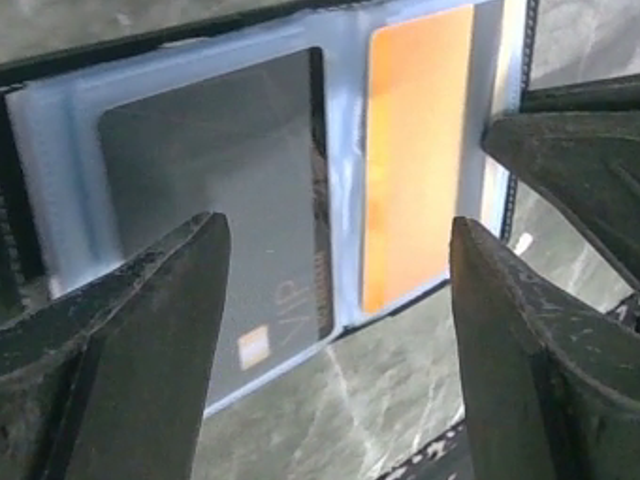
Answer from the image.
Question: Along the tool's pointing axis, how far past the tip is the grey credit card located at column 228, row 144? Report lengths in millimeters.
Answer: ~22mm

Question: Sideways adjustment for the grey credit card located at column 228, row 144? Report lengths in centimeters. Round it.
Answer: 3cm to the left

